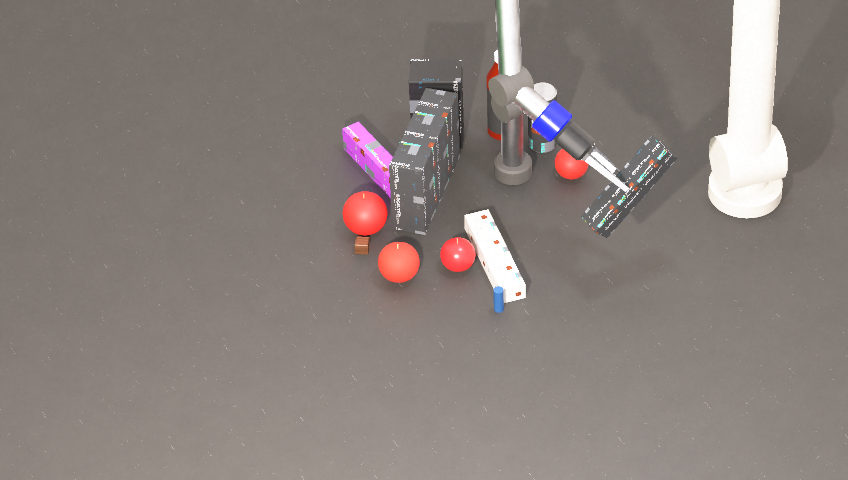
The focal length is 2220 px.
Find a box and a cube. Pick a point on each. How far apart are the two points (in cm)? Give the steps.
Box: pixel (424, 161), depth ≈ 391.5 cm
Cube: pixel (362, 245), depth ≈ 395.8 cm
Difference in the image plane ≈ 18.5 cm
Depth difference = 395.8 − 391.5 = 4.3 cm
Total distance = √(difference in the image plane² + depth difference²) = √(18.5² + 4.3²) = 19.0 cm
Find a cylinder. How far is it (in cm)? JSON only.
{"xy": [498, 299], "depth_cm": 383.6}
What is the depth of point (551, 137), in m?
3.76
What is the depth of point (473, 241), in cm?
396.6
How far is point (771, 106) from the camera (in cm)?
389.0
